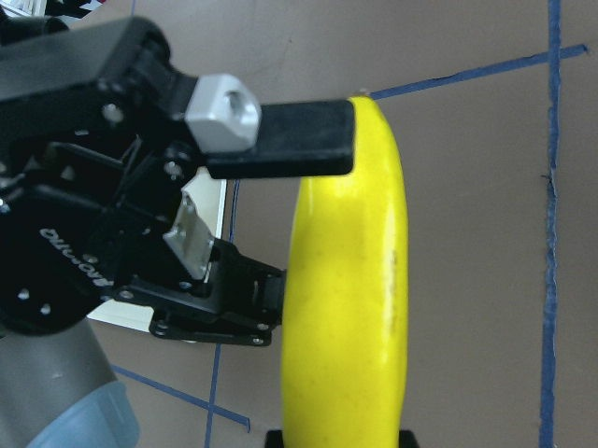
Please estimate how far the spot at (548, 80) lies from the spot at (489, 301). Use centimeters.
Answer: Around 20.3 centimetres.
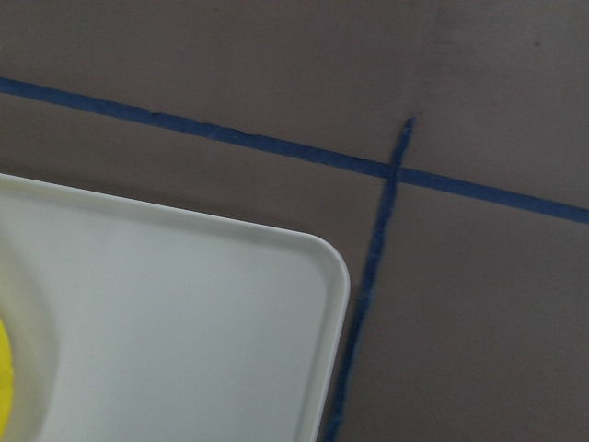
Please estimate how far the spot at (464, 177) lies from the spot at (517, 308). Use centimeters.
Answer: Around 9.6 centimetres.
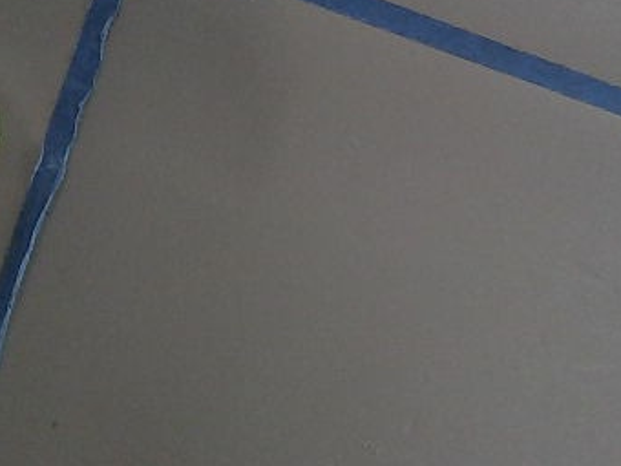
Please estimate how far the spot at (422, 326) lies from the spot at (333, 388). Use centimeters.
Answer: Around 3.8 centimetres.
